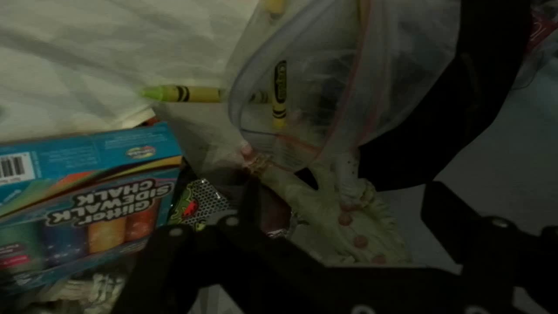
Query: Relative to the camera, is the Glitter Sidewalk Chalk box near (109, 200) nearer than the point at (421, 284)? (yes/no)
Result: no
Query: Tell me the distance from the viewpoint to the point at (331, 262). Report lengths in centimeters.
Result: 23.4 centimetres
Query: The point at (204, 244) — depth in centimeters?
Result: 11.2 centimetres
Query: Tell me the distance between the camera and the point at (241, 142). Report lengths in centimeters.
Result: 24.6 centimetres
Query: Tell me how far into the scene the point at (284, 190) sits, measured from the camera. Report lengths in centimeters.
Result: 25.5 centimetres
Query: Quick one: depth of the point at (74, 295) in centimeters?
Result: 21.0 centimetres
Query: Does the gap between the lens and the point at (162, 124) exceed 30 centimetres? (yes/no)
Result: no
